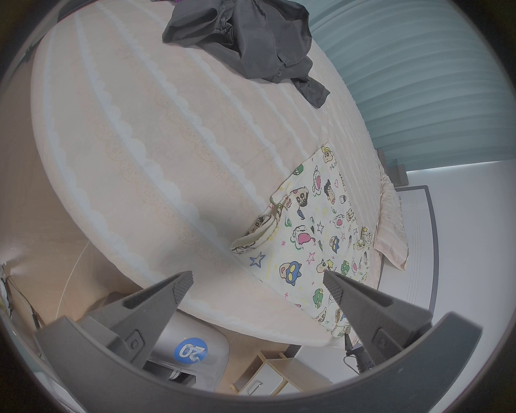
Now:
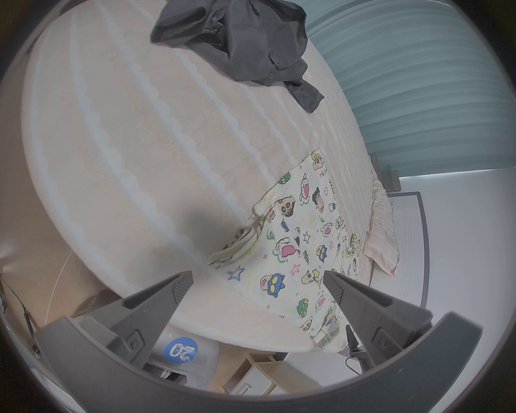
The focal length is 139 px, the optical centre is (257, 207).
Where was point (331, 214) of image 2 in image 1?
[342, 206]
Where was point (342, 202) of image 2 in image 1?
[351, 194]
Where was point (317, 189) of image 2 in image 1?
[328, 181]
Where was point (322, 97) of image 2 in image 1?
[328, 92]
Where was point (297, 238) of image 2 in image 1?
[311, 227]
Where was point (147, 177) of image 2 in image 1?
[171, 166]
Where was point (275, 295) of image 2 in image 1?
[292, 284]
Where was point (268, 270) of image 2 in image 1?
[286, 257]
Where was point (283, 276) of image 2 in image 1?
[300, 264]
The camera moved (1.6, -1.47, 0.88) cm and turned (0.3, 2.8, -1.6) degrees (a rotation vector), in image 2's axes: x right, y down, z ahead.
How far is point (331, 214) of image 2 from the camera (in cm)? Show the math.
Same point in image 1: (342, 206)
Lens distortion: too large to triangulate
Estimated depth ≈ 35.3 cm
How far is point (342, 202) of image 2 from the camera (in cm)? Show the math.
Same point in image 1: (351, 194)
Lens distortion: too large to triangulate
Estimated depth ≈ 41.6 cm
